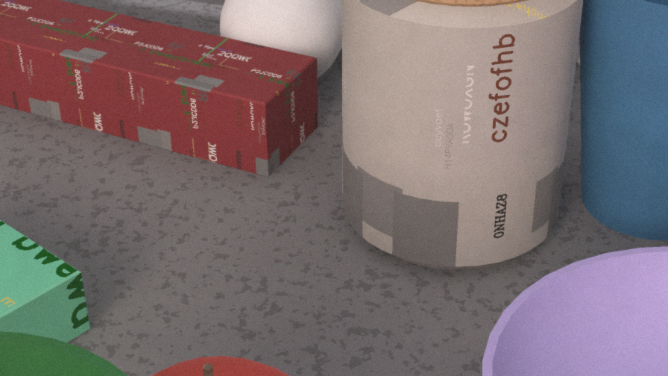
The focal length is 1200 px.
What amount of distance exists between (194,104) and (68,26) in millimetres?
87

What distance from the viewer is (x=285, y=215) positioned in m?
0.487

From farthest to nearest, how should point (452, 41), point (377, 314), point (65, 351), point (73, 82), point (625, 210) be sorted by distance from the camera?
1. point (73, 82)
2. point (625, 210)
3. point (377, 314)
4. point (452, 41)
5. point (65, 351)

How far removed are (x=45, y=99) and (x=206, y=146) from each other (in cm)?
8.6

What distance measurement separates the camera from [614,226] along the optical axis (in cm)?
47.5

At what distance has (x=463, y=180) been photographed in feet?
1.397

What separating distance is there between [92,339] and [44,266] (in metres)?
0.031

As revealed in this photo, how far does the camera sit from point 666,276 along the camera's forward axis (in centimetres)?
41.3

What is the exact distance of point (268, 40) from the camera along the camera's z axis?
0.539 metres

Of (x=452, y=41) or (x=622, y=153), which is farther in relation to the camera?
(x=622, y=153)

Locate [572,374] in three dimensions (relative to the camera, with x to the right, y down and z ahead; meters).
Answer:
(0.078, 0.061, 0.393)

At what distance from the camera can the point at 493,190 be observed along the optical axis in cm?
43.0

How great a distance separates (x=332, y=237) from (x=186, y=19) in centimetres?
21.6

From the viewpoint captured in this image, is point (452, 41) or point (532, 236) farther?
point (532, 236)

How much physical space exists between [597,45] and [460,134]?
0.066 meters

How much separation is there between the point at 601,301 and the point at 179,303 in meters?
0.151

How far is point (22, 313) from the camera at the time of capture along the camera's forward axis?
15.72 inches

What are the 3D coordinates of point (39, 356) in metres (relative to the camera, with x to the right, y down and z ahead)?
(-0.064, 0.037, 0.261)

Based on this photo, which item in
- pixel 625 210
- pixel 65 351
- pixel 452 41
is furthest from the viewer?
pixel 625 210

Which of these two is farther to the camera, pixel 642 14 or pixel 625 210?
pixel 625 210

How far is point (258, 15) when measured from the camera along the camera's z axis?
1.766ft

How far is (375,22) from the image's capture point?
0.408 meters

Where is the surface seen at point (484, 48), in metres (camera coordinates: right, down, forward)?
(0.050, -0.046, 0.397)
